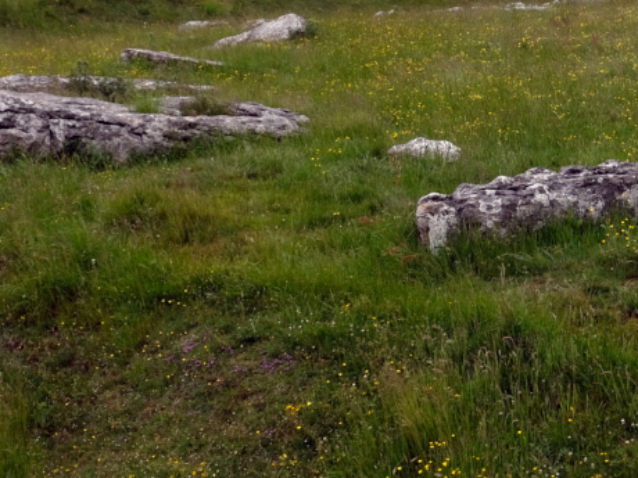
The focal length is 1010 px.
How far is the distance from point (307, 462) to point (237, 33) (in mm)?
23148

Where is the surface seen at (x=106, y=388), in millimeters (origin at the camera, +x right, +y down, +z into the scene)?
(-1989, 1415, 10173)

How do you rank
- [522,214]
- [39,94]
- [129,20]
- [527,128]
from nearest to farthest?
1. [522,214]
2. [527,128]
3. [39,94]
4. [129,20]

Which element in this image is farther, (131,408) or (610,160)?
(610,160)

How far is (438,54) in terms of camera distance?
2250cm

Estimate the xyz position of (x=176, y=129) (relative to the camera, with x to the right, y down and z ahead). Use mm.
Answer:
(-2150, -1712, 16002)

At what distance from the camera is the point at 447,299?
9.50 meters

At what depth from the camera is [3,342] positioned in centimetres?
1135

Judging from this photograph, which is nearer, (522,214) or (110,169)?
(522,214)

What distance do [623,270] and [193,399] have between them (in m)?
4.32

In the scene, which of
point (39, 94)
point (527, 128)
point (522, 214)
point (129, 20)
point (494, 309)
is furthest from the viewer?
point (129, 20)

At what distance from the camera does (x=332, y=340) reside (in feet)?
31.4

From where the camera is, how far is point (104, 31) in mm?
36788

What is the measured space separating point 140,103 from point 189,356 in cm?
840

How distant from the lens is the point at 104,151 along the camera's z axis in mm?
15716

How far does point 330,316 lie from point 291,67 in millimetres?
13408

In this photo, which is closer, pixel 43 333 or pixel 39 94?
pixel 43 333

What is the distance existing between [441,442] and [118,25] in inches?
1285

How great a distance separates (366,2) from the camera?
45081 mm

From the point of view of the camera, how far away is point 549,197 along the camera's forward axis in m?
11.0

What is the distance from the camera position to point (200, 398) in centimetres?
949

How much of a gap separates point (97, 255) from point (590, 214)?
558 cm

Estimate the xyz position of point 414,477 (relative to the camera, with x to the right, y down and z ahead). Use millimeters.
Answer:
(744, 1824, 7822)
